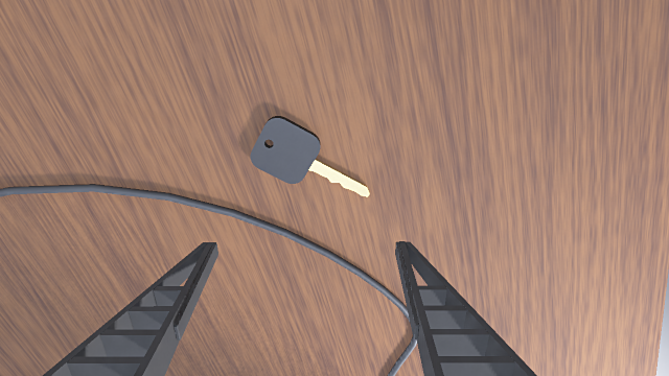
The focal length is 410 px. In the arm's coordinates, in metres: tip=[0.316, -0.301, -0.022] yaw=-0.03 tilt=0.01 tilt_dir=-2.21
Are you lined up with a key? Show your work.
Key: pixel (296, 155)
Going straight down, the gripper lands at: (316, 169)
Error right in the image ≈ -0.008 m
Error up in the image ≈ 0.008 m
Image right, in the arm's axes = (cos(yaw), sin(yaw)) = (cos(-0.03), sin(-0.03)) = (1.000, -0.030)
Image up, in the arm's axes = (-sin(yaw), cos(yaw)) = (0.030, 1.000)
Move = error right × image right + error up × image up = -0.008 × (1.000, -0.030) + 0.008 × (0.030, 1.000) = (-0.008, 0.008) m
Target = tip + move = (0.316, -0.301) + (-0.008, 0.008) = (0.308, -0.293) m
Distance to move = √((-0.008)² + 0.008²) = 0.011 m
Lined up (within 0.02 m)? 0.011 < 0.02, so yes
